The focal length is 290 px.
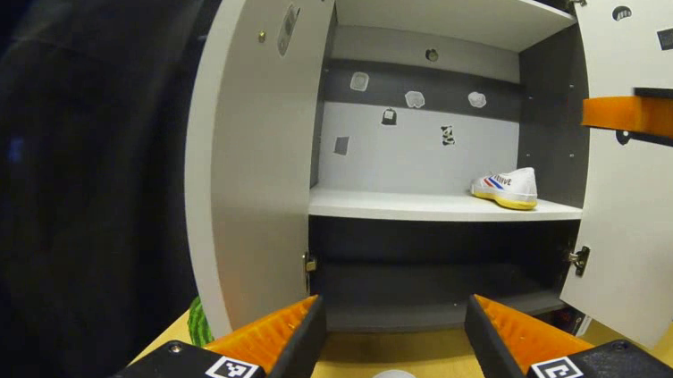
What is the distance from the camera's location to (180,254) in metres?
0.729

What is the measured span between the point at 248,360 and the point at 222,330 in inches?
2.32

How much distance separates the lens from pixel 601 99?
13.3 cm

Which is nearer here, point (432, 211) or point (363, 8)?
point (432, 211)

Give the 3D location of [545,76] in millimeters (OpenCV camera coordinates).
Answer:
(481, -306, 491)

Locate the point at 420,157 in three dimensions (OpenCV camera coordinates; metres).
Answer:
(0.206, -0.088, 0.677)

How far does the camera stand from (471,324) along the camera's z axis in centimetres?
12.9

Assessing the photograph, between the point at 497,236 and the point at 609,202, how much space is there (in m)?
0.366

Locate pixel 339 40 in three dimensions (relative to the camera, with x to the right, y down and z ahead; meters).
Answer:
(-0.011, -0.420, 0.632)

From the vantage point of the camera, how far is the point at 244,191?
0.166 m

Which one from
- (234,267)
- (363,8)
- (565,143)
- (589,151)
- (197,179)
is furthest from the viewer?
(363,8)

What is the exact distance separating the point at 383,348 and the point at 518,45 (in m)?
0.875

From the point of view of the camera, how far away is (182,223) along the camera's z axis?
743 mm

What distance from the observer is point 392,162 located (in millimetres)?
682

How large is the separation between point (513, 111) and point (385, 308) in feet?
2.141

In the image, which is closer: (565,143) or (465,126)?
(565,143)

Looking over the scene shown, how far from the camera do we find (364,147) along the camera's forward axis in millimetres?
679

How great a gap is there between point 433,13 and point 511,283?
0.700m

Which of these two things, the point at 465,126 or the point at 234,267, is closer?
the point at 234,267

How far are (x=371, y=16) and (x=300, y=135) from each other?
469 mm

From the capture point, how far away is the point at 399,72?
64.1 centimetres

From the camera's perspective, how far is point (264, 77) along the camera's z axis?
0.169 meters

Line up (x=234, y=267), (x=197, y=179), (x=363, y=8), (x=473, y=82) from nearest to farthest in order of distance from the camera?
(x=197, y=179)
(x=234, y=267)
(x=363, y=8)
(x=473, y=82)
